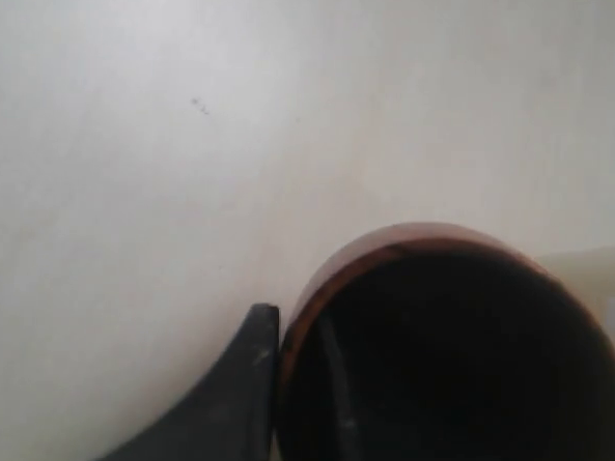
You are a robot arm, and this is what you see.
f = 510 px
[request] I need the actual distance from the surface at (71, 48) to the surface at (67, 16), not the on-screen one. (in centimeters) Round it.
[reply] It's about 1 cm.
[request] Of the two, the surface at (185, 356) and the surface at (456, 197), which is closest to the camera?
[reply] The surface at (185, 356), I think.
[request] What's the length of the vector from the surface at (456, 197) to the surface at (537, 15), in centimeters? Round it.
[reply] About 15 cm.
[request] What's the spatial distance between the surface at (185, 356) and the surface at (68, 145), in centimeters? Round it.
[reply] Estimated: 8 cm.
[request] Is distance camera to the surface at (67, 16) smaller than 7 cm? Reply YES or NO.
[reply] NO.
[request] Which object has the greater depth, the surface at (71, 48) or the surface at (585, 106)?
[reply] The surface at (585, 106) is farther.
